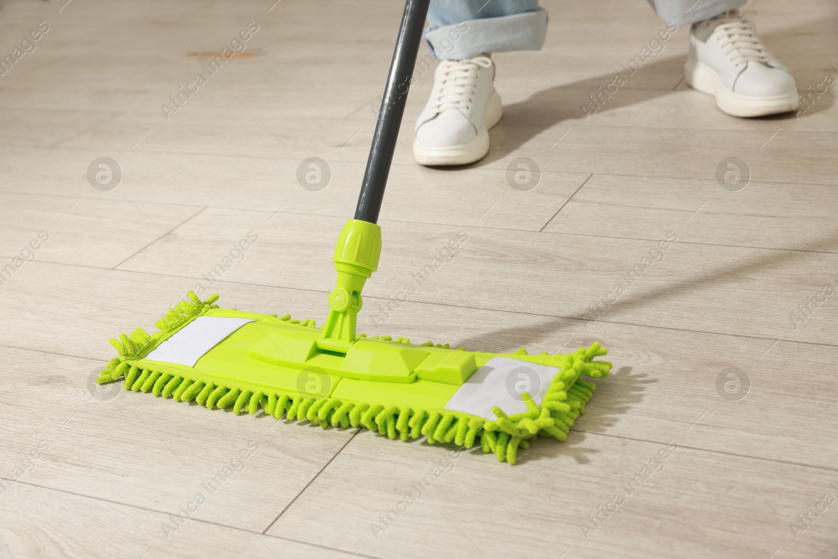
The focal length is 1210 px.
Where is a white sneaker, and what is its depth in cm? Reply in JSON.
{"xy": [738, 68], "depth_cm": 156.6}
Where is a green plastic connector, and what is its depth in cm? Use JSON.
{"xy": [350, 282], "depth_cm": 107.0}
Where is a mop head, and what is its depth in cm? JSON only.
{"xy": [357, 380], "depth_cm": 105.4}
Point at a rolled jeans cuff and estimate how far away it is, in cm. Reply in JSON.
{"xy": [488, 35], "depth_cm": 163.2}
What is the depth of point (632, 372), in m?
1.087
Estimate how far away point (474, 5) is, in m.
1.619
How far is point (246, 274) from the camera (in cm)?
131.5
